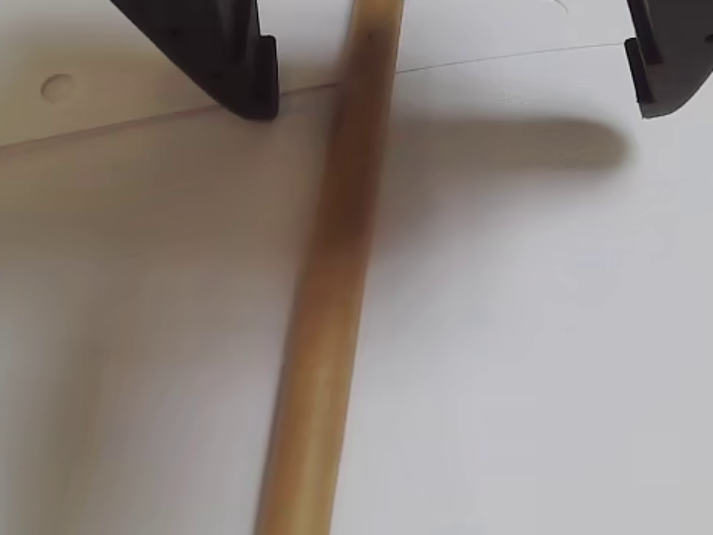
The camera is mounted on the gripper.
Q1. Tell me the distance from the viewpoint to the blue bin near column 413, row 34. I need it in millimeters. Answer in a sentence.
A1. I can't find the blue bin in this picture.

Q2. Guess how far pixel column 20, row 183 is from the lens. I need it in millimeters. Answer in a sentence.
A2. From where the picture was taken, pixel column 20, row 183 is about 102mm away.

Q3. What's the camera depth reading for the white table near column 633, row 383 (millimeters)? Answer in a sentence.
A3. The white table near column 633, row 383 lies at roughly 85mm from the camera.

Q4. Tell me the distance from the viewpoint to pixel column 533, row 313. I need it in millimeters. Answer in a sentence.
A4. Pixel column 533, row 313 sits 89mm from the camera.

